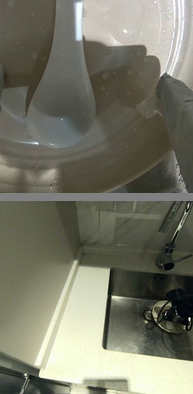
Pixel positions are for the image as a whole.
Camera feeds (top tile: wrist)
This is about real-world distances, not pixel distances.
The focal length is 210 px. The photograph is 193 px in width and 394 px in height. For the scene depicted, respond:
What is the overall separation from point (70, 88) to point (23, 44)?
0.041 meters

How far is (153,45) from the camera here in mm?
147

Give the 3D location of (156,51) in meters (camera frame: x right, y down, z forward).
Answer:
(0.039, -0.031, 0.149)

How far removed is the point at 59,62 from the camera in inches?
5.15

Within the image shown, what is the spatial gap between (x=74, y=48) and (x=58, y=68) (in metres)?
0.016

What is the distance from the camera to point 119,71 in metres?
0.147

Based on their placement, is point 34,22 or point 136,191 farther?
point 136,191

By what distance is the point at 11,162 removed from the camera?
0.143 m

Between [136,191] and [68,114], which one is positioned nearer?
[68,114]

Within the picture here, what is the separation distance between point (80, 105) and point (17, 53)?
0.053m

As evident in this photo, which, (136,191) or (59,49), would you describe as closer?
(59,49)

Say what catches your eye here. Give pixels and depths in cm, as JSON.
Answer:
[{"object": "white spoon", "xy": [64, 80], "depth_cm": 13.4}]

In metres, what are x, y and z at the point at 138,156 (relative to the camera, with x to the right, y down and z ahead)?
(0.028, 0.042, 0.155)

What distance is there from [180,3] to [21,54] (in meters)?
0.104

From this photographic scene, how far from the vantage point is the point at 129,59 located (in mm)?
146

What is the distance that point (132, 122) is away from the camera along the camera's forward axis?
16.1 cm

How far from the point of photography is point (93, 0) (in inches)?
4.91

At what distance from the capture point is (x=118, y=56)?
14.3 cm
